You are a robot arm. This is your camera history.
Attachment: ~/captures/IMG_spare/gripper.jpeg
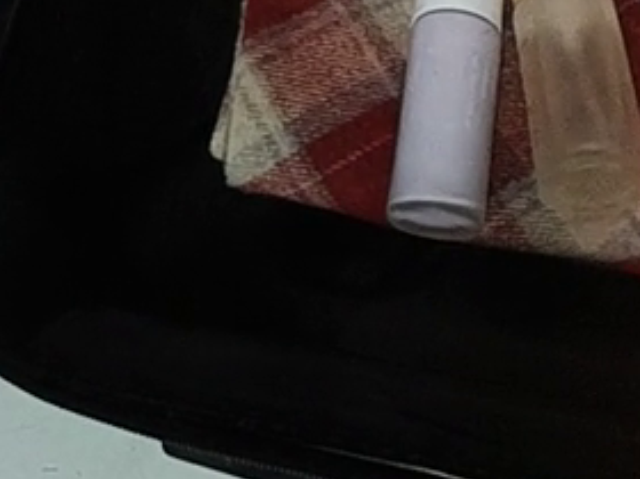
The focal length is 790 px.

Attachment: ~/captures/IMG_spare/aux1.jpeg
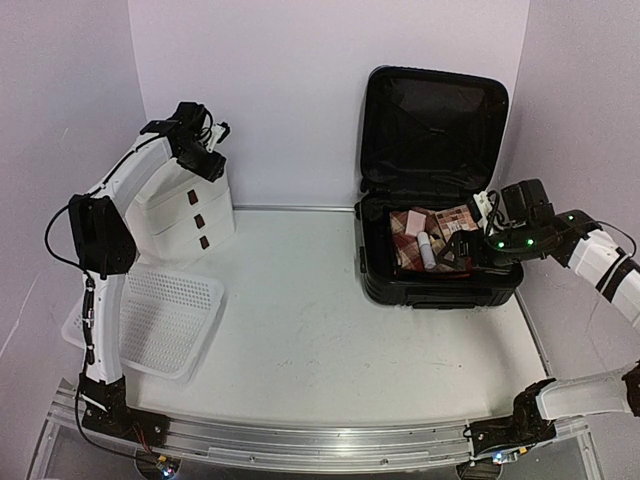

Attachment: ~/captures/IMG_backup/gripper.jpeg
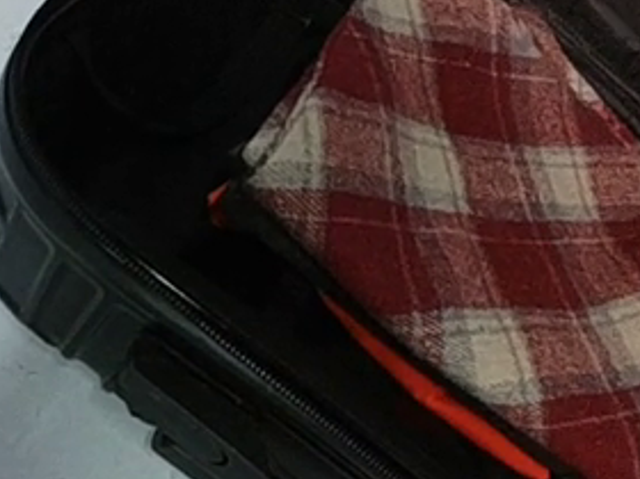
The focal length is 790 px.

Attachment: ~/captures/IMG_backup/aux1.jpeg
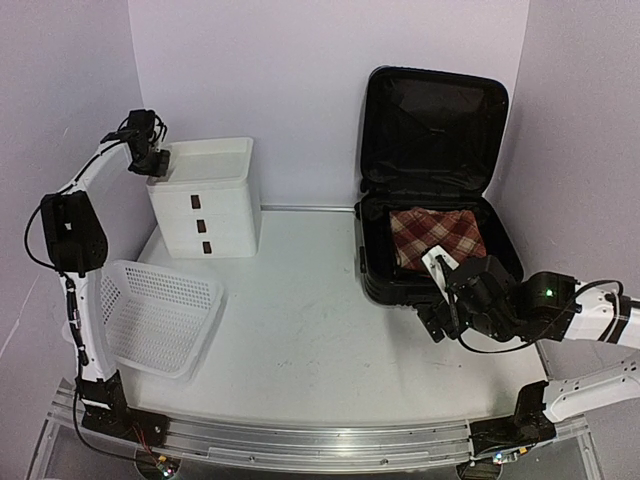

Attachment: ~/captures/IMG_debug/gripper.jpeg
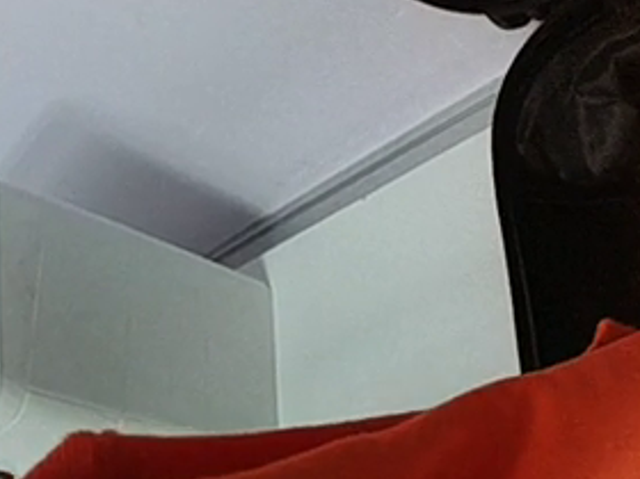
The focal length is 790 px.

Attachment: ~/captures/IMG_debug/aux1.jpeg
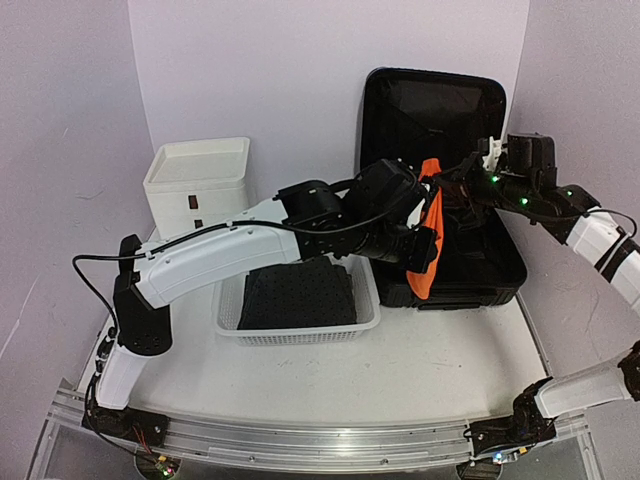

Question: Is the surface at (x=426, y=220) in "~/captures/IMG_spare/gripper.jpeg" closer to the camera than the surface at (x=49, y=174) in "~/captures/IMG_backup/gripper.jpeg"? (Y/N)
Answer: N

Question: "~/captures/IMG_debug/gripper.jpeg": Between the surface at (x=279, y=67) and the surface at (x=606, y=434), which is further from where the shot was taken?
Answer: the surface at (x=279, y=67)

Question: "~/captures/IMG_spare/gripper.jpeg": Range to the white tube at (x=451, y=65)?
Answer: 9.8 inches

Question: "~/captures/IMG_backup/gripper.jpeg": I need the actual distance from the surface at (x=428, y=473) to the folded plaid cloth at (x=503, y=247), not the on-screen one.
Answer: 6.1 inches

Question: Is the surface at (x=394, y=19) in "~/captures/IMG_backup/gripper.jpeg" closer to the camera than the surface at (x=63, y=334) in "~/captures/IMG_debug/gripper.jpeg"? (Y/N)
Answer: Y

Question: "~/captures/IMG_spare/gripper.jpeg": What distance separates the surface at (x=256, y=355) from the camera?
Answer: 9.5 inches

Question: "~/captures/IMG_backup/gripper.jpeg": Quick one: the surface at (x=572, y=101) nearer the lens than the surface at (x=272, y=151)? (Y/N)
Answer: N

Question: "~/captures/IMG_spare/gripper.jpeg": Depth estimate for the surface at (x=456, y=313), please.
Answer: 10.7 inches

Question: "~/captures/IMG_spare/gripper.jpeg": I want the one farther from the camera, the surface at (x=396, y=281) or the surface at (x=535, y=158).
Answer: the surface at (x=396, y=281)

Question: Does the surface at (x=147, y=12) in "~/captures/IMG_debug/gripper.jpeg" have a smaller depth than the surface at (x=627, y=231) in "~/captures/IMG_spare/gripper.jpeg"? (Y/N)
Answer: N

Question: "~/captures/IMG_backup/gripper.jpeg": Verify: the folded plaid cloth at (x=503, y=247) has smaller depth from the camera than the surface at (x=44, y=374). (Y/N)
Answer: N

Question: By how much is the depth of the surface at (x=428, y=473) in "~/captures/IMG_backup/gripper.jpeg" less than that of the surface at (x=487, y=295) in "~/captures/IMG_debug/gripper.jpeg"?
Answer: 12.2 inches

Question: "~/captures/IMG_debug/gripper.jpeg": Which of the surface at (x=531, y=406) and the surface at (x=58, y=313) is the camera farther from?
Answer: the surface at (x=58, y=313)

